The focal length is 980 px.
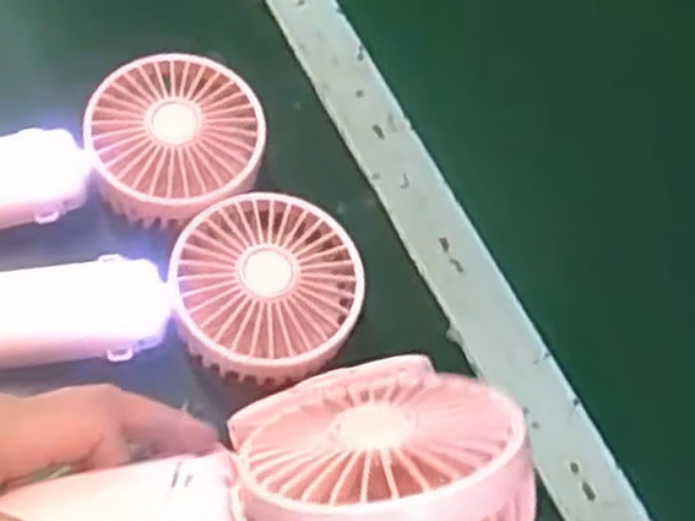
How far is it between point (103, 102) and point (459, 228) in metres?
0.199

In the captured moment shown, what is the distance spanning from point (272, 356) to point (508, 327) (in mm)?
140

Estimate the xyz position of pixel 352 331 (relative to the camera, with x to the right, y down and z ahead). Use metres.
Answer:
(0.001, 0.032, 0.448)

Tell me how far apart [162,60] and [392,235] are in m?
0.148

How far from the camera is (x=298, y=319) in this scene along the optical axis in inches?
17.41

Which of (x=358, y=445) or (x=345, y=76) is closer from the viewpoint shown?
(x=358, y=445)

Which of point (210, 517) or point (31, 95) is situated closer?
point (210, 517)

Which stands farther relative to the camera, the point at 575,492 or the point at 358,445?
the point at 575,492

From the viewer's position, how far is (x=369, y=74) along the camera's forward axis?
1.885 feet

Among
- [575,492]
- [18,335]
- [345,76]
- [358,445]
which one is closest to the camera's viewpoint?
[358,445]

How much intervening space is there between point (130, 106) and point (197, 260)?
0.295 ft

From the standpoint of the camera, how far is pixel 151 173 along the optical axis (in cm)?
46.7

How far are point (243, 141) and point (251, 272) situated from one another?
0.073 m

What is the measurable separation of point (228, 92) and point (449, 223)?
139 millimetres

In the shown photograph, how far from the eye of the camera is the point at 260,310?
17.35 inches

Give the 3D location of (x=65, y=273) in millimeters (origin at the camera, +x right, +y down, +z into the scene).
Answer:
(-131, 6, 442)

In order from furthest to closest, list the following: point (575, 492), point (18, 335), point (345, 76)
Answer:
point (345, 76) > point (575, 492) > point (18, 335)

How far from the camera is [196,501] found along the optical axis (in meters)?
0.308

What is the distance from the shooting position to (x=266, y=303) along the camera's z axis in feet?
1.449

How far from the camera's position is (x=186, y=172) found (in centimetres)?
47.2

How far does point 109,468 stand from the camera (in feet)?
1.096

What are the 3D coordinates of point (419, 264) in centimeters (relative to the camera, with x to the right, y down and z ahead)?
(3.5, 0.2, 52.4)

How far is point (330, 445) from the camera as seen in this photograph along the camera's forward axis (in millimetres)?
304
